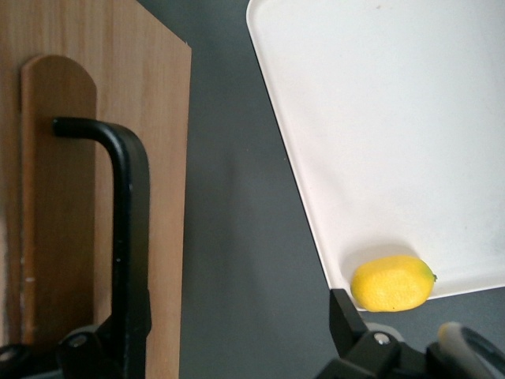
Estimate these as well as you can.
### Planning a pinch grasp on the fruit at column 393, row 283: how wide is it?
5.4 centimeters.

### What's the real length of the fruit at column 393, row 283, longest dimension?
7.8 centimeters.

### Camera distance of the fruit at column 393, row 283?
29.9 centimeters.

